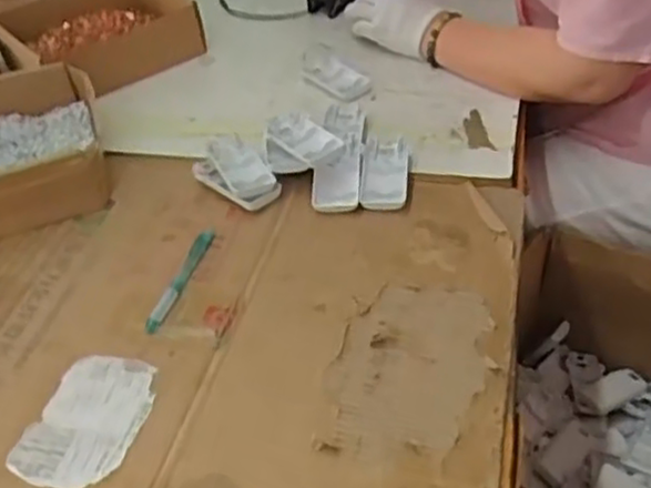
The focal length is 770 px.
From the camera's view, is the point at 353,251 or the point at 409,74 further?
the point at 409,74

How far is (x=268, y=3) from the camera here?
1041 millimetres

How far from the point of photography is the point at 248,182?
74.1 cm

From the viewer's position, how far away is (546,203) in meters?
0.886

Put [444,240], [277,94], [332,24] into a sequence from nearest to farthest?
1. [444,240]
2. [277,94]
3. [332,24]

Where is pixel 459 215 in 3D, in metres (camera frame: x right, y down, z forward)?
(0.125, -0.026, 0.711)

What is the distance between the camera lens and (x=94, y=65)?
0.960 metres

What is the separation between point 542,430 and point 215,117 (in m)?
0.522

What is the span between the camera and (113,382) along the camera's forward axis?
0.603 m

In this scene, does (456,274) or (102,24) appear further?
(102,24)

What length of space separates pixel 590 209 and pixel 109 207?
1.724 feet

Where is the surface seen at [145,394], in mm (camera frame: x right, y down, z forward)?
(-136, 114, 591)

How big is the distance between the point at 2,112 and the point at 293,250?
15.17 inches

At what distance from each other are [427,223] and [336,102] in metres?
0.221

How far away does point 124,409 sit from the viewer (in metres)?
0.582

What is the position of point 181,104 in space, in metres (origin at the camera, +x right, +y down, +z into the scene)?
(-0.161, -0.156, 0.878)

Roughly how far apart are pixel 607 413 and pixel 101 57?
2.457ft

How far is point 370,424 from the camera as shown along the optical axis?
1.827 feet

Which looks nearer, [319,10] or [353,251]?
[353,251]

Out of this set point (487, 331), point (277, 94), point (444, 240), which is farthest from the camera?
point (277, 94)

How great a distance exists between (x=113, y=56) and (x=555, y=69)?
52.7cm

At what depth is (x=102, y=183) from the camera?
76.3cm

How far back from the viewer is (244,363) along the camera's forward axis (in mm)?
605
